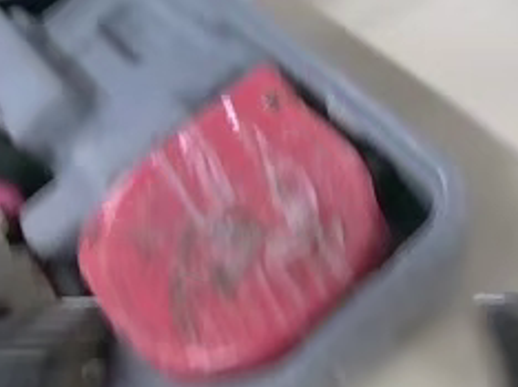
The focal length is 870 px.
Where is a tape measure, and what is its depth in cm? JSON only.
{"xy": [218, 250], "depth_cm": 16.5}
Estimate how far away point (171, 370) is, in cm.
16.0
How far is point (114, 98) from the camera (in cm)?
20.5
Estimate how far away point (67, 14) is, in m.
0.230
